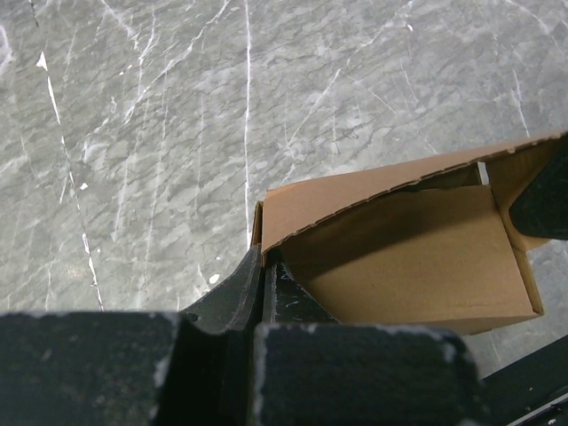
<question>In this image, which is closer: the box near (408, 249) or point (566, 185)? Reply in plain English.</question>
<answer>Of the box near (408, 249) and point (566, 185), the lower depth value goes to point (566, 185).</answer>
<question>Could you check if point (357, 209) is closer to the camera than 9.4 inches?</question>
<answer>Yes.</answer>
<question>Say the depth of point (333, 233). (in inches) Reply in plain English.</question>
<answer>Point (333, 233) lies at roughly 6.1 inches from the camera.</answer>
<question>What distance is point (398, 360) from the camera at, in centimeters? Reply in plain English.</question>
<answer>The camera is separated from point (398, 360) by 3.1 centimeters.</answer>
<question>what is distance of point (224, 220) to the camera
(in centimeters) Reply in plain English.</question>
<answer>In this image, the depth of point (224, 220) is roughly 27.1 centimeters.</answer>
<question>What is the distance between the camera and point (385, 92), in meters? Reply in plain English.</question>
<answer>The estimated depth of point (385, 92) from the camera is 0.302 meters.</answer>
